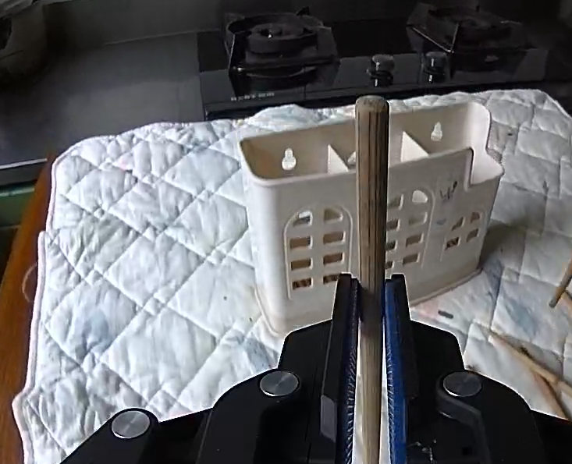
> Tell me if the cream plastic utensil caddy seen at (x=424, y=202) is nearer to the camera than 20 inches. (yes/no)
If something is missing from the image, reply "NOT_FOUND".
yes
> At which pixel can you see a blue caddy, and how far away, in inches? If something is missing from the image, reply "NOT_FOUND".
NOT_FOUND
> Locate a quilted white cloth with one point. If something is missing from the image, reply "NOT_FOUND".
(x=150, y=256)
> What is the true 3D distance from the light wooden chopstick seen at (x=371, y=210) to the surface at (x=321, y=245) (inches)? Digits only. If something is missing from the image, reply "NOT_FOUND".
8.2
